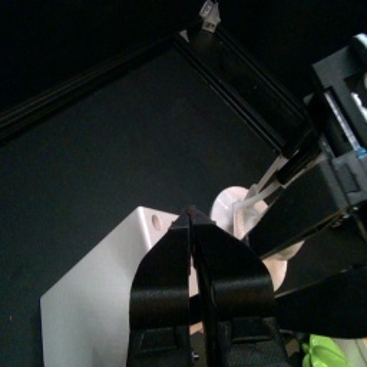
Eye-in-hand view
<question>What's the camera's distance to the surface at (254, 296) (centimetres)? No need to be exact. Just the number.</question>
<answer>7</answer>
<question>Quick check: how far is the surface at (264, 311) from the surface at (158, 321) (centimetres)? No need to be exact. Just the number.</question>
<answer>3</answer>
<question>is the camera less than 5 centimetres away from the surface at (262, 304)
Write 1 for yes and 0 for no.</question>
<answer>0</answer>
